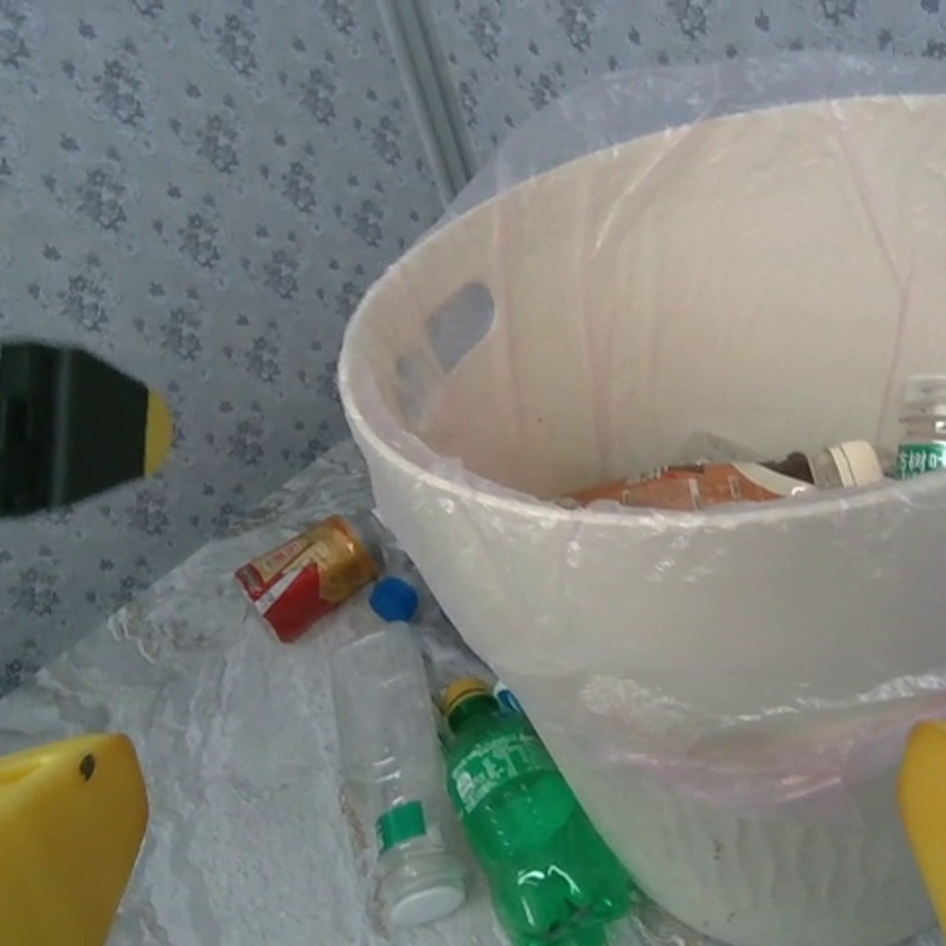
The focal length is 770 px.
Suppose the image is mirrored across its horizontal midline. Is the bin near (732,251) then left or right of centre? Right
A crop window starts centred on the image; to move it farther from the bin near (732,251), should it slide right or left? Left
